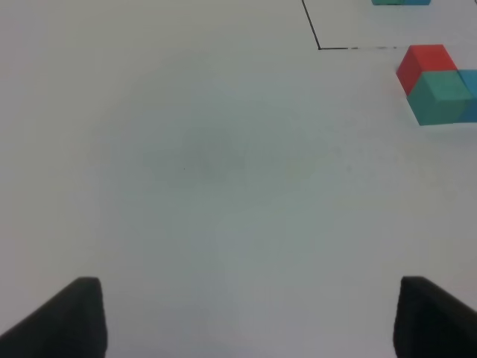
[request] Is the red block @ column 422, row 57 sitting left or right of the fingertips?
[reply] Should be right.
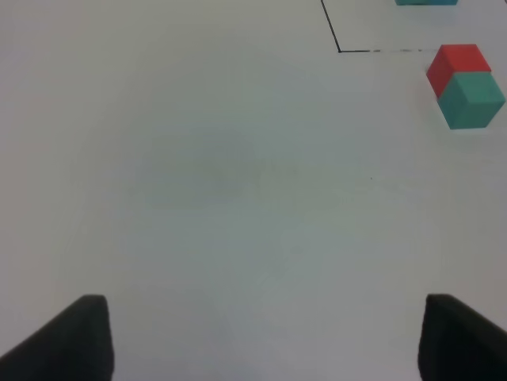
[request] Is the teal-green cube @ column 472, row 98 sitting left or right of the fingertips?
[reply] Should be right.
